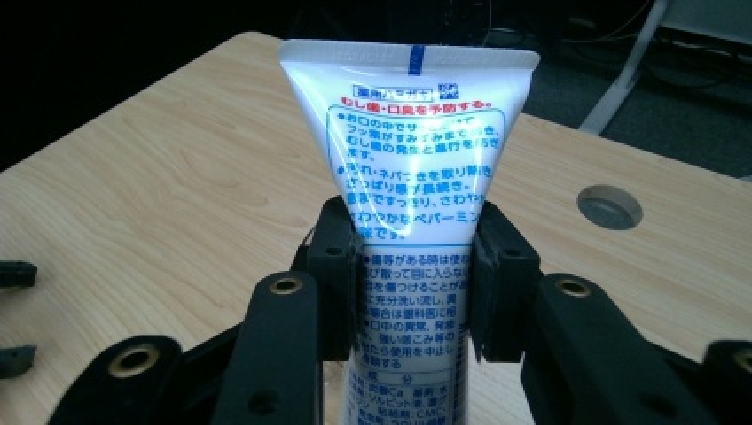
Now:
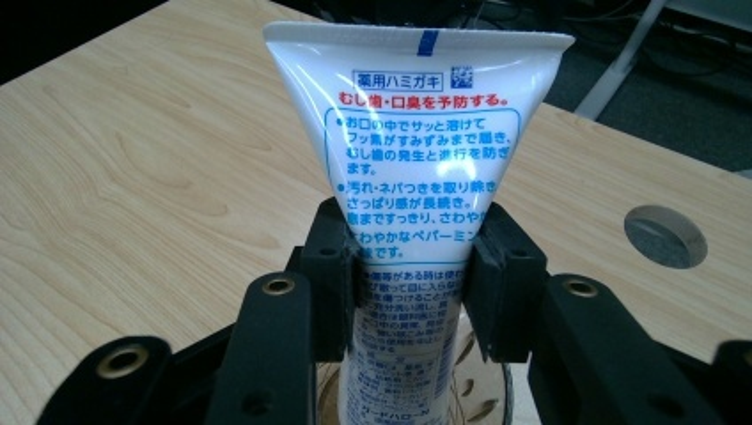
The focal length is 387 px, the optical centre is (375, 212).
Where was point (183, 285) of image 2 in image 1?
[237, 254]
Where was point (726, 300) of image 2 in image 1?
[654, 251]
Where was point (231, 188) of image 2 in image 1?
[270, 186]
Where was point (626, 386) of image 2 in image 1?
on the gripper
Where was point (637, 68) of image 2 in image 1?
[640, 83]
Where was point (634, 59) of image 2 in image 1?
[636, 75]
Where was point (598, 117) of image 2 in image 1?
[603, 132]
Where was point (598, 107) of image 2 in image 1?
[603, 121]
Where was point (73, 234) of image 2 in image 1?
[154, 222]
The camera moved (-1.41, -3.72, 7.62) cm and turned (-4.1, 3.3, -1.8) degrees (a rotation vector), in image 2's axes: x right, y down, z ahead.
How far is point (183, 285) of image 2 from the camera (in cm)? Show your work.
In image 1: (237, 254)
Lens distortion: small
Without the rotation = (237, 254) rotated by (4.1, -3.3, 1.8) degrees = (211, 222)
Shift in y = 222 - 285 = -63 px
Pixels from centre = 222 - 212 = 10 px
Depth = (focal length * move down - pixels from centre * move ahead) / shift = (387 * (-3.72) - 10 * 7.62) / (-63) = (-1439.64 - 76.2) / (-63) = -1515.84 / (-63) = 24.1 cm
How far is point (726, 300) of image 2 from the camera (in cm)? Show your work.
In image 1: (654, 251)
Lens distortion: small
Without the rotation = (654, 251) rotated by (4.1, -3.3, 1.8) degrees = (619, 230)
Shift in x = 619 - 726 = -107 px
Pixels from centre = 619 - 375 = 244 px
Depth = (focal length * move right - pixels from centre * move ahead) / shift = (387 * (-1.41) - 244 * 7.62) / (-107) = (-545.67 - 1859.28) / (-107) = -2404.95 / (-107) = 22.5 cm
